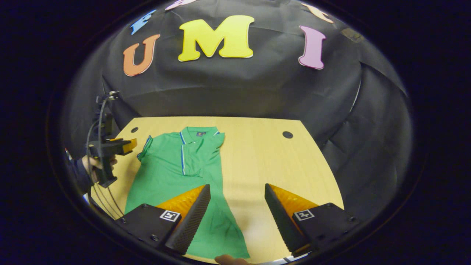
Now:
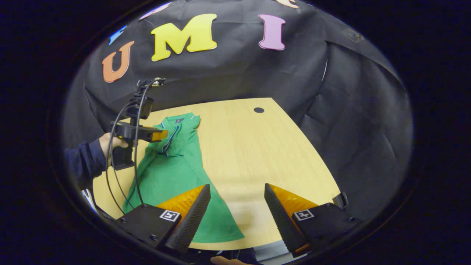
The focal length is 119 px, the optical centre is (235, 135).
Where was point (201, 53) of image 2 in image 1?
[235, 61]
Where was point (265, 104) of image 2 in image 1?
[294, 127]
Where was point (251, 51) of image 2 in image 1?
[288, 67]
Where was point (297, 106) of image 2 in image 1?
[324, 132]
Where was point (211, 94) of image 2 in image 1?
[239, 108]
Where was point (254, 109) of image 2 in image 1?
[283, 133]
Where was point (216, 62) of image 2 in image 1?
[251, 74]
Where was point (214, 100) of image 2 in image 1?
[241, 115]
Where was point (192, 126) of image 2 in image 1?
[215, 144]
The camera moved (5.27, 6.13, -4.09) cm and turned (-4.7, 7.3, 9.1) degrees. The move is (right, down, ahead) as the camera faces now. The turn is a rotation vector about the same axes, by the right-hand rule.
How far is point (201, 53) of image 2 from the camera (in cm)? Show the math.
Match in image 1: (235, 61)
Lens distortion: too large to triangulate
Estimated depth ≈ 43.6 cm
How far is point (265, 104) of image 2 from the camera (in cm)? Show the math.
Match in image 1: (294, 127)
Lens distortion: too large to triangulate
Estimated depth ≈ 65.2 cm
